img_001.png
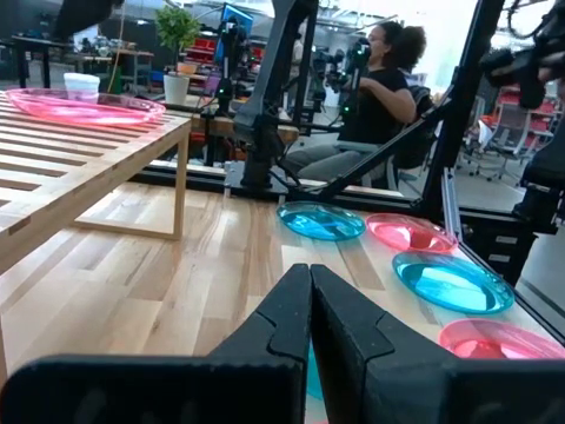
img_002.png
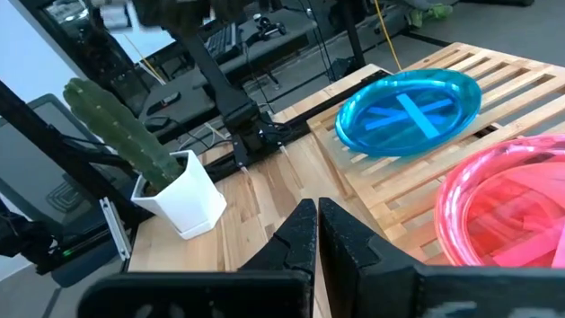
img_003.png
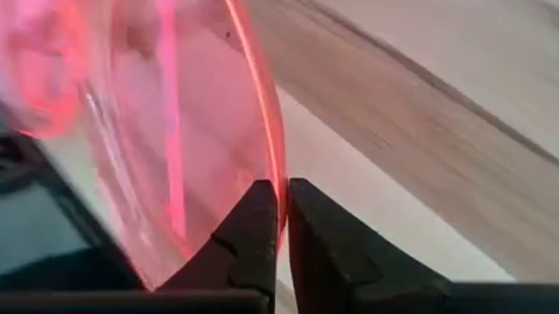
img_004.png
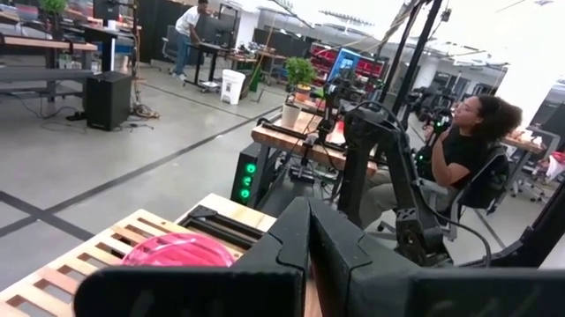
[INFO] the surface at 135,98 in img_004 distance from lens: 4.05 metres
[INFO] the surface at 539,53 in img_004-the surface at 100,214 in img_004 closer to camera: the surface at 100,214 in img_004
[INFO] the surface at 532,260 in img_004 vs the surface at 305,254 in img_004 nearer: the surface at 305,254 in img_004
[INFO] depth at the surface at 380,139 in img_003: 0.19 metres
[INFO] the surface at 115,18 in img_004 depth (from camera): 3.64 metres
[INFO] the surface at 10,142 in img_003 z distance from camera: 0.35 metres
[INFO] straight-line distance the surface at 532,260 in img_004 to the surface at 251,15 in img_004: 5.75 metres
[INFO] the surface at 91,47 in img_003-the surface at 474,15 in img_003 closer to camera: the surface at 474,15 in img_003
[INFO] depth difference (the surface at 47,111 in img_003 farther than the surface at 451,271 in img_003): 0.14 metres
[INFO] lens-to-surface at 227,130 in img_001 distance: 1.76 metres
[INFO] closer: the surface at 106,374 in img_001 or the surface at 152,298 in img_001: the surface at 106,374 in img_001
